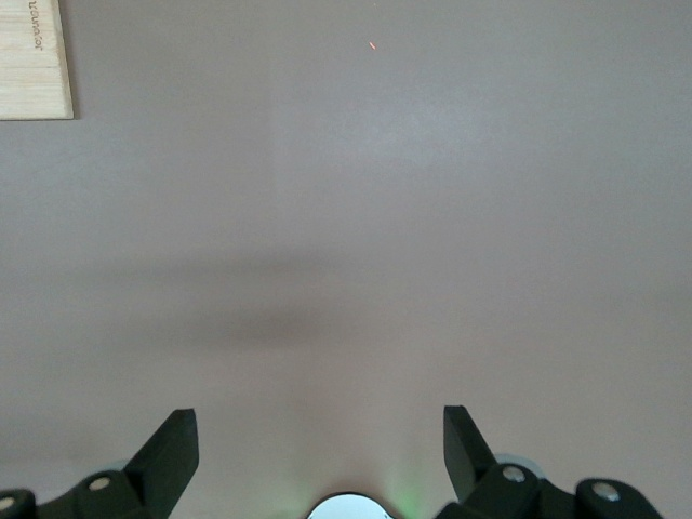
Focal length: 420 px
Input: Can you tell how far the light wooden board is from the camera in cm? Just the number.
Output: 54.5
